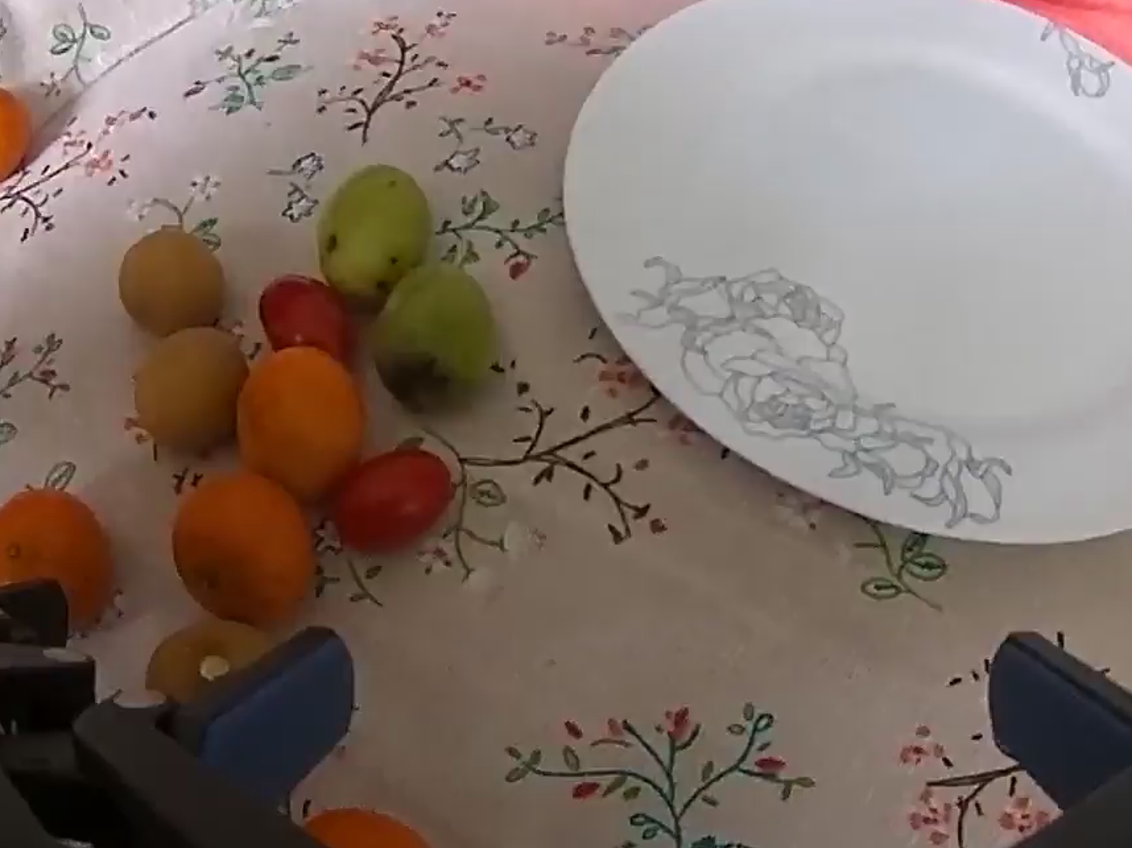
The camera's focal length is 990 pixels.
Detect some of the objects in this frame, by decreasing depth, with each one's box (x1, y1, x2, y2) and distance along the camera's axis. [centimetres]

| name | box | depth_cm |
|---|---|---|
| green fruit | [315, 165, 433, 309] | 23.0 |
| brown round fruit | [117, 228, 224, 336] | 22.3 |
| red tomato | [259, 274, 354, 363] | 22.2 |
| green fruit | [371, 262, 497, 411] | 21.3 |
| brown round fruit | [133, 326, 249, 455] | 20.7 |
| red tomato | [331, 446, 455, 554] | 20.1 |
| orange fruit | [236, 346, 364, 502] | 19.7 |
| orange fruit | [173, 472, 315, 630] | 18.3 |
| brown round fruit | [145, 617, 270, 704] | 17.0 |

